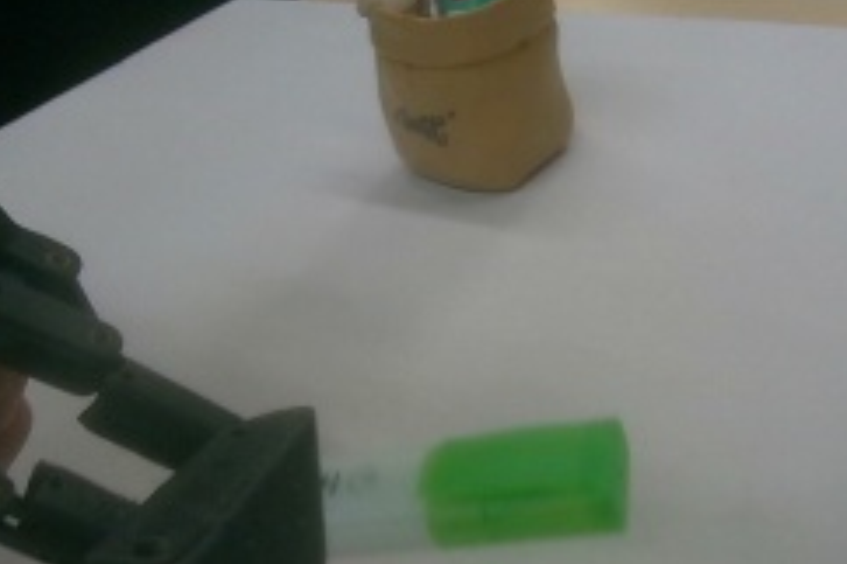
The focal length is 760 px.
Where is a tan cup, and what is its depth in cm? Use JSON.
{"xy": [463, 71], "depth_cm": 29.5}
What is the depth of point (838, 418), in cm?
21.7
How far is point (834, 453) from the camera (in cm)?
20.9
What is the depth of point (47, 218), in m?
0.40
